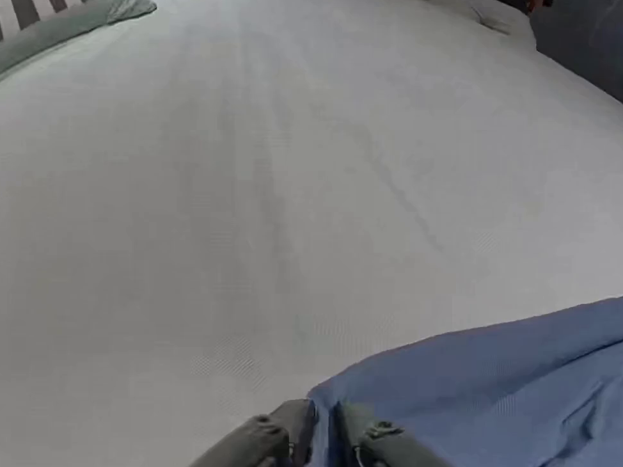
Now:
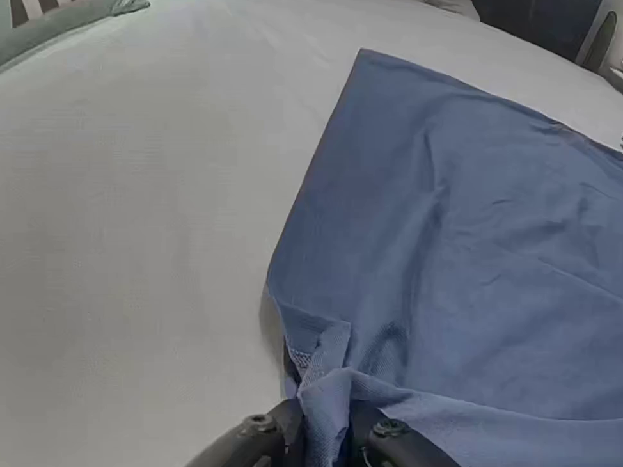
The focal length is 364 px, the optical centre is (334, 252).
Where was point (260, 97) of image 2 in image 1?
[202, 185]
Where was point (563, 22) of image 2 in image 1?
out of view
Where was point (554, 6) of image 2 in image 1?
[618, 36]
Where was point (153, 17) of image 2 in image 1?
[148, 29]
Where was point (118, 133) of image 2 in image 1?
[36, 231]
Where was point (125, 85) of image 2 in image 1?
[68, 147]
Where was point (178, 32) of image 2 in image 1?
[161, 57]
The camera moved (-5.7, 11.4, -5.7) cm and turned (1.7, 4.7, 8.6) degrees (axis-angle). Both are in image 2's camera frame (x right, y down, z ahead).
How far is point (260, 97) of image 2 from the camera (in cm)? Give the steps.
Same point in image 1: (202, 185)
Lens distortion: too large to triangulate
Depth ≈ 30.7 cm
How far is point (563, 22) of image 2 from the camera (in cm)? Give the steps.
Same point in image 1: out of view, so can't triangulate
Depth ≈ 217.9 cm
